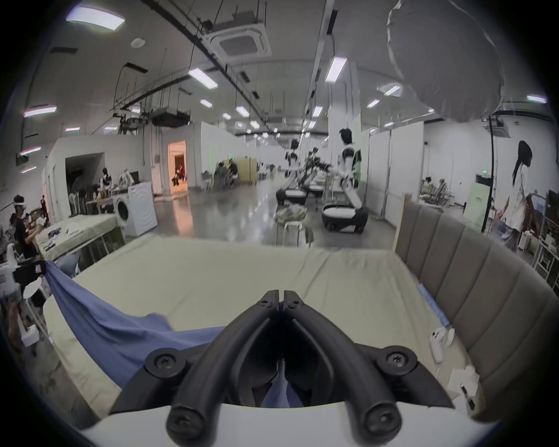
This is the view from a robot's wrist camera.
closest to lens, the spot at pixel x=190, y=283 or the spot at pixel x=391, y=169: spot at pixel x=190, y=283
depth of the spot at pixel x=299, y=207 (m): 1.63
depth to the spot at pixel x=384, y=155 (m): 2.77
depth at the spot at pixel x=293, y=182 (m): 4.23
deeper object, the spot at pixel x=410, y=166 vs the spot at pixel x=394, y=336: spot at pixel x=410, y=166
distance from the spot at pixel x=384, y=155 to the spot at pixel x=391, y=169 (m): 0.42
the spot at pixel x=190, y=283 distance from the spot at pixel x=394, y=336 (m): 0.84
